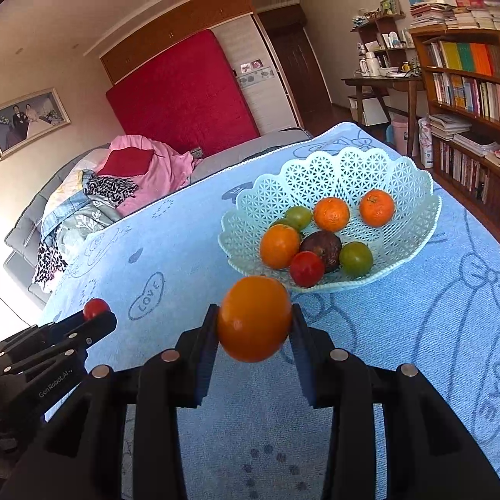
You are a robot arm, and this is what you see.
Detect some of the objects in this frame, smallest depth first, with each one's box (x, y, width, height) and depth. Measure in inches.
1. red tomato: [83, 298, 27, 23]; 6.6 in
2. green citrus fruit: [340, 242, 33, 36]; 6.9 in
3. red tomato: [289, 251, 36, 37]; 7.2 in
4. green citrus fruit: [284, 206, 29, 25]; 10.1 in
5. light blue plastic basket: [218, 147, 224, 145]; 10.7 in
6. wooden desk: [342, 76, 82, 80]; 40.0 in
7. pink blanket: [109, 135, 85, 82]; 69.6 in
8. red mattress: [107, 30, 152, 126]; 98.6 in

